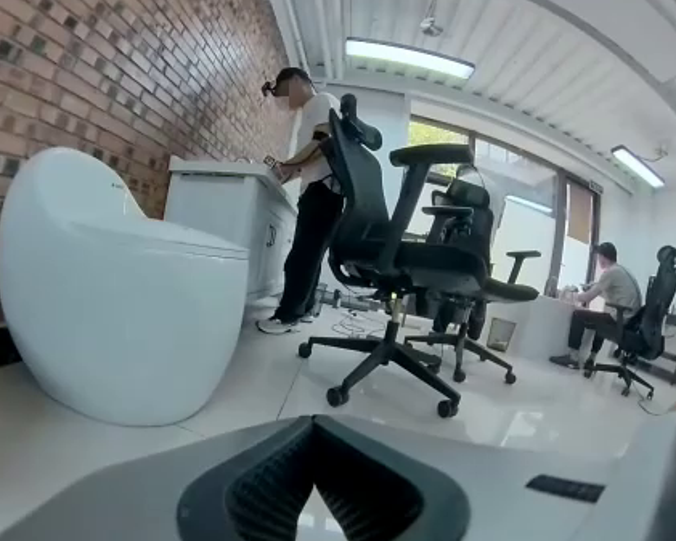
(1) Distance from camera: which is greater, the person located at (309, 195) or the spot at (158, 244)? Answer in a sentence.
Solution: Seen from the camera, of the person located at (309, 195) and the spot at (158, 244) the further one is the person located at (309, 195).
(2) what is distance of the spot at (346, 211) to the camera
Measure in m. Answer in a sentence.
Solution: The depth of the spot at (346, 211) is 0.856 m.
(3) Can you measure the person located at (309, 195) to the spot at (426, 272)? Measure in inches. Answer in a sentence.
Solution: From the person located at (309, 195) to the spot at (426, 272) it is 31.0 in.
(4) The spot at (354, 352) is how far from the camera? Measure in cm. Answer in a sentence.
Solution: The distance between the lens and the spot at (354, 352) is 121.3 cm.
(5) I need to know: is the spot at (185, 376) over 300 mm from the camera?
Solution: yes
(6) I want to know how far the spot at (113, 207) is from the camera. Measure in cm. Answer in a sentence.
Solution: Along the camera's viewing axis, the spot at (113, 207) is 50.5 cm out.
